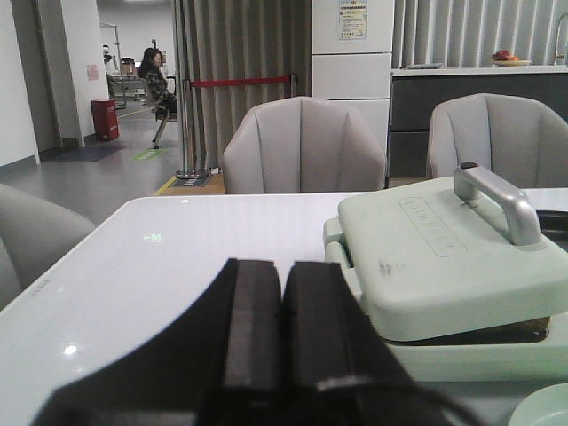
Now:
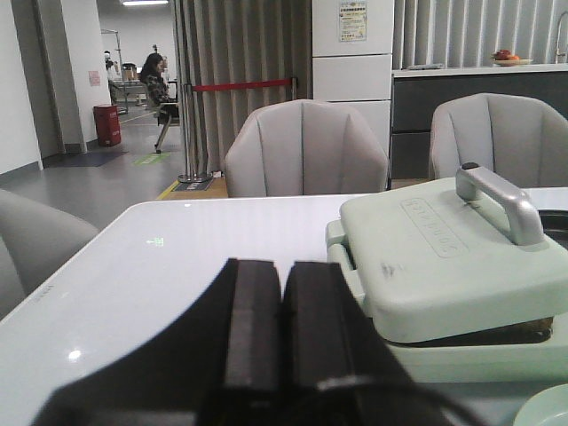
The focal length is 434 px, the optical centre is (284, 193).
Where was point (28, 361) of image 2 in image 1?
[24, 355]
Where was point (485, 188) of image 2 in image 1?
[484, 188]
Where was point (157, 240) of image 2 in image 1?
[154, 237]
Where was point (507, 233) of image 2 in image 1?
[505, 233]
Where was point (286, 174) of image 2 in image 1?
[284, 171]
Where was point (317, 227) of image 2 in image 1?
[314, 225]
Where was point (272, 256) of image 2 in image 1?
[272, 256]
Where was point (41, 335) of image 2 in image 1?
[36, 330]
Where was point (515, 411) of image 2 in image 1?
[511, 410]
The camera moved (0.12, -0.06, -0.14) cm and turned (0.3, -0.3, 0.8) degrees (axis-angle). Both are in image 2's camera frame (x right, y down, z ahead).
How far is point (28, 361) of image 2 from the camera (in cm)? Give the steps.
In image 1: (24, 355)
Lens distortion: small
Without the rotation = (24, 355) rotated by (-0.3, 0.3, -0.8) degrees = (29, 361)
Shift in x = 29 − 28 = 1 px, too small to triangulate
Estimated depth ≈ 44.4 cm
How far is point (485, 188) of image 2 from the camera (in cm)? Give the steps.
In image 1: (484, 188)
Lens distortion: small
Without the rotation = (484, 188) rotated by (-0.3, 0.3, -0.8) degrees = (487, 187)
Shift in x = 487 − 485 = 2 px, too small to triangulate
Estimated depth ≈ 40.9 cm
